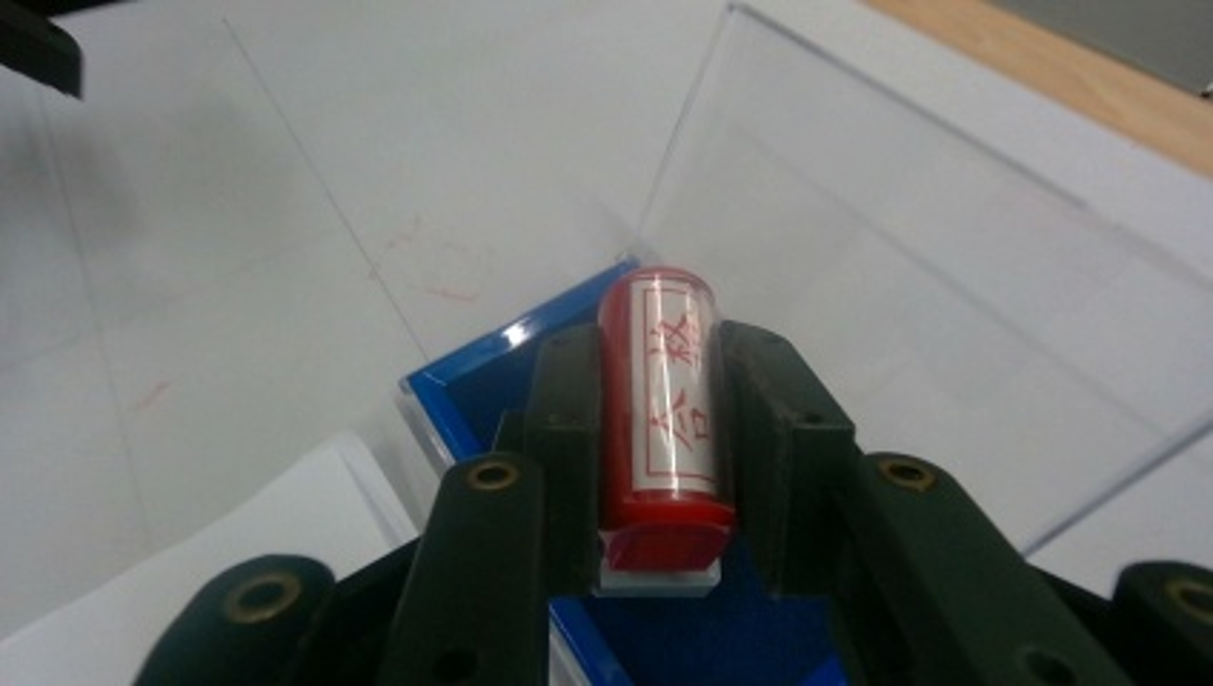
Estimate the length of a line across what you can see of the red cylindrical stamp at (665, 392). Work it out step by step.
Real span ≈ 4.7 cm
Edge pixels: (664, 267), (668, 570)
Span in the image = √((668 - 664)² + (570 - 267)²) = 303 px
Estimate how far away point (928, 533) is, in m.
0.061
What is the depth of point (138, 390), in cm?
20.3
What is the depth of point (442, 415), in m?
0.177
